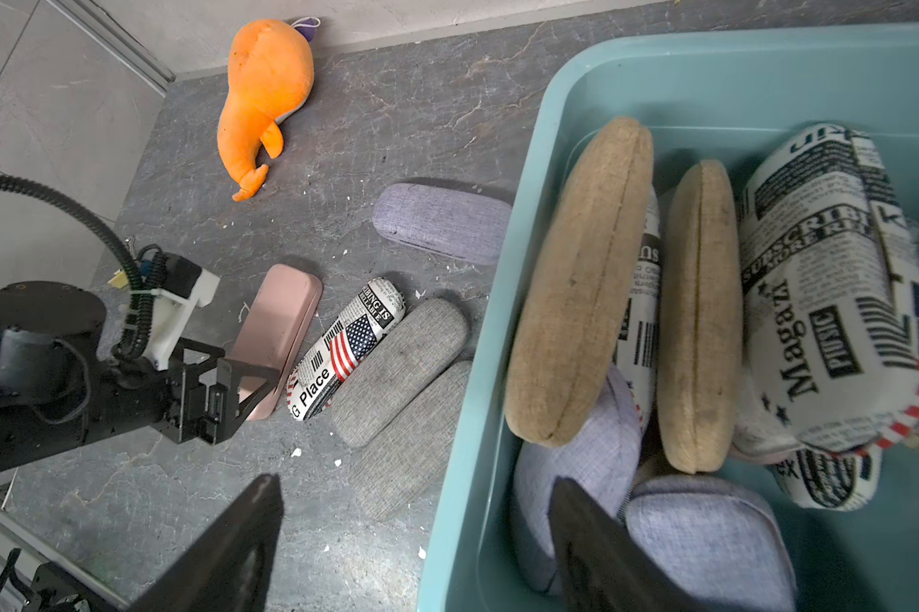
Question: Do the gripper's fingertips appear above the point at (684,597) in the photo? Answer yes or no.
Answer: yes

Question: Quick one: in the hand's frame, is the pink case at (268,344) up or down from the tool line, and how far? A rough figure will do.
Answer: down by 16 centimeters

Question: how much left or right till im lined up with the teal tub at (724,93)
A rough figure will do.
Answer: right by 17 centimeters

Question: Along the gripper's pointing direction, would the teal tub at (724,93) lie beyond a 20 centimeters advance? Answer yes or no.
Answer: no

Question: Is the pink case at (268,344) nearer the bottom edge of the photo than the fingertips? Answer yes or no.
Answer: no

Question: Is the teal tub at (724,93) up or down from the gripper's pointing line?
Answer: up

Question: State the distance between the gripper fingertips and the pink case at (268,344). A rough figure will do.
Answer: about 37 centimeters

